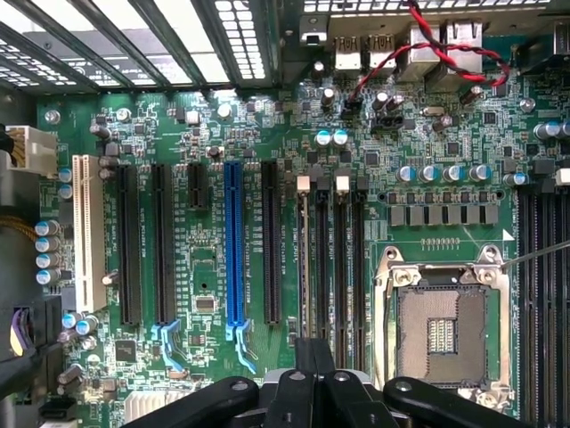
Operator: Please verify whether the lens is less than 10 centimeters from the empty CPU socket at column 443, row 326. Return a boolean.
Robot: False
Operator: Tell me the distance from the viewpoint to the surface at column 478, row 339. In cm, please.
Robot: 20 centimeters
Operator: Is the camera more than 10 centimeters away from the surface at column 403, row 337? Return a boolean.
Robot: True
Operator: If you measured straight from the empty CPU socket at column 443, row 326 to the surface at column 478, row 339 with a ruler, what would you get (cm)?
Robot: 2 centimeters
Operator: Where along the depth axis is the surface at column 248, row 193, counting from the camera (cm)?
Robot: 20 centimeters
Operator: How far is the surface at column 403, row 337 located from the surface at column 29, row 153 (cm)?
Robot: 22 centimeters
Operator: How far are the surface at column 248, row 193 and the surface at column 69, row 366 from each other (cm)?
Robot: 15 centimeters
